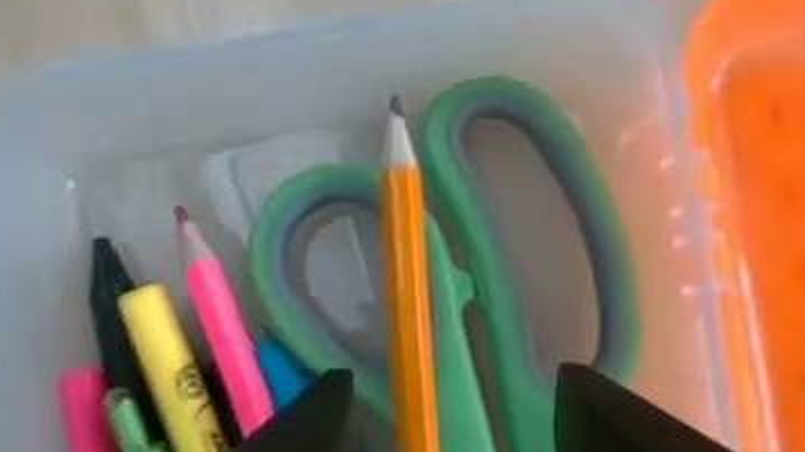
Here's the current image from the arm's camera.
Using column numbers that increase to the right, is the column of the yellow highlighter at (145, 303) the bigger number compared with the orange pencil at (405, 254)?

No

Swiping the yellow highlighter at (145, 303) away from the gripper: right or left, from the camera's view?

Left

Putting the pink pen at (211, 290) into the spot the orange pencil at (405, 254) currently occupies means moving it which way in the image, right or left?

Right

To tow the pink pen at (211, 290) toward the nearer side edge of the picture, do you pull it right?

No

